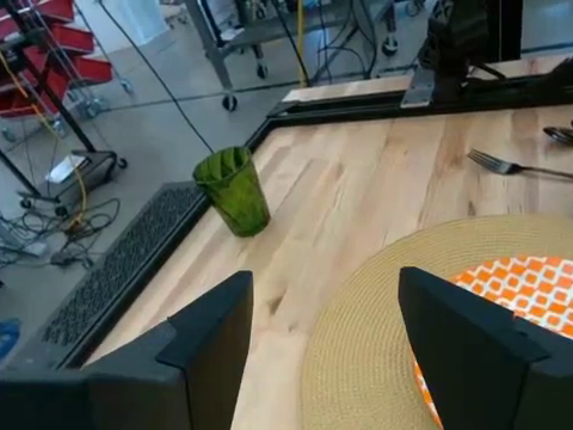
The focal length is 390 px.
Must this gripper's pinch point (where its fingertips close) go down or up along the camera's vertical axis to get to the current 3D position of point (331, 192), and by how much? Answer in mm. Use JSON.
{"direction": "up", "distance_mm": 55}

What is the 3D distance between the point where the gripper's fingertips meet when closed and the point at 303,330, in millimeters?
336

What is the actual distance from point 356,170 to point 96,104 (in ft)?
14.148

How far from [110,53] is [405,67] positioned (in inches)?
154.32

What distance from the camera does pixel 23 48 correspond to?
2.490 metres

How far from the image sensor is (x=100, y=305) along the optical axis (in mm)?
823

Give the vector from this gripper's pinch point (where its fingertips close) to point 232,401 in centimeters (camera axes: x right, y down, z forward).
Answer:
(-2.4, 2.0, -2.6)

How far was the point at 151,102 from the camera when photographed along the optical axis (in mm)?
4165

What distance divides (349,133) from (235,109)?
2637mm

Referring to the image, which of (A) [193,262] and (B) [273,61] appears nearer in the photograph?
(A) [193,262]

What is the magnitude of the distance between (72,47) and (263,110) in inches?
93.94

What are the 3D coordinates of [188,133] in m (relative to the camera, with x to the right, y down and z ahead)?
(-0.804, -0.668, 3.186)

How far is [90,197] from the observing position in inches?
111.97

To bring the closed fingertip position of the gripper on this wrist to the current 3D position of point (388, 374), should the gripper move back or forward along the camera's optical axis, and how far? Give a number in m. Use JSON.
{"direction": "forward", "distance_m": 0.245}

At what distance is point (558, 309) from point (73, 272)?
2.345m

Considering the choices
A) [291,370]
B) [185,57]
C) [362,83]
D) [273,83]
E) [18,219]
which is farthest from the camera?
[185,57]

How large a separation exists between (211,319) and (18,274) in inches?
111.58

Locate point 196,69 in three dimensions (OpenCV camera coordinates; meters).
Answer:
(-0.995, -1.604, 4.307)

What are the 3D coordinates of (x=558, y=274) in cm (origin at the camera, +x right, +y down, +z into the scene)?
(26.4, 5.8, 36.7)

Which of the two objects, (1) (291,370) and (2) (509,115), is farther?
(2) (509,115)

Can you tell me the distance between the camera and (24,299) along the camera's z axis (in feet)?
6.991

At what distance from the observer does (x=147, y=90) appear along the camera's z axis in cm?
448.1

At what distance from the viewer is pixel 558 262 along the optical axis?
0.375m

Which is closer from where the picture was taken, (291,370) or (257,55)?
(291,370)

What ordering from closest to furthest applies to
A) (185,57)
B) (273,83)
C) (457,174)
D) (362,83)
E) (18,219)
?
(457,174)
(362,83)
(18,219)
(273,83)
(185,57)

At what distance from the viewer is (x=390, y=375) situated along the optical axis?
0.352m

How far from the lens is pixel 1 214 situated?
3.066m
